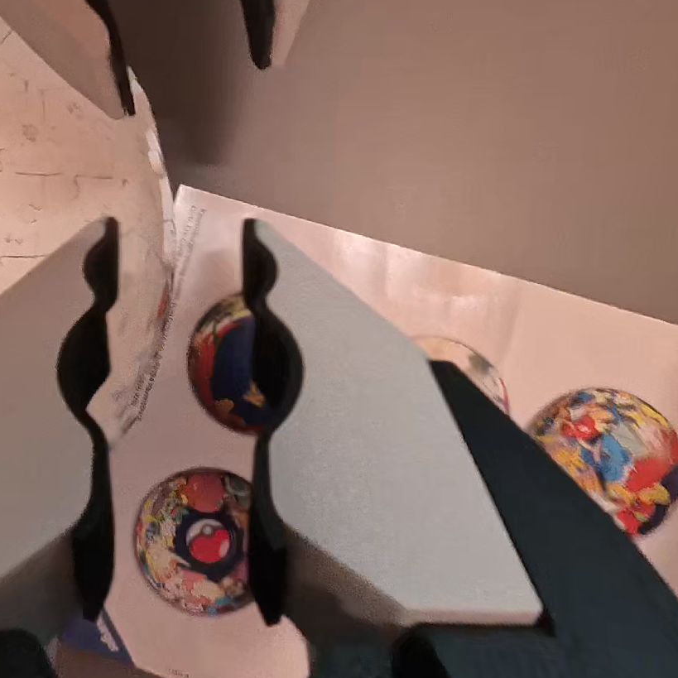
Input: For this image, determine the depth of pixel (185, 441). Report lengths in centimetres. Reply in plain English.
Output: Measured from the camera, pixel (185, 441) is 20.5 cm away.
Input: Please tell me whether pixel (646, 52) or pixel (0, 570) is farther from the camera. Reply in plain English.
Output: Comparing pixel (0, 570) and pixel (646, 52), the more distant object is pixel (646, 52).
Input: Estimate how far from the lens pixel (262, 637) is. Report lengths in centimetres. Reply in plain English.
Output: The distance from the camera to pixel (262, 637) is 21.2 cm.
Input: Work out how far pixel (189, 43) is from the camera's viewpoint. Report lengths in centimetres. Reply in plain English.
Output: Pixel (189, 43) appears at a camera distance of 19.6 cm.
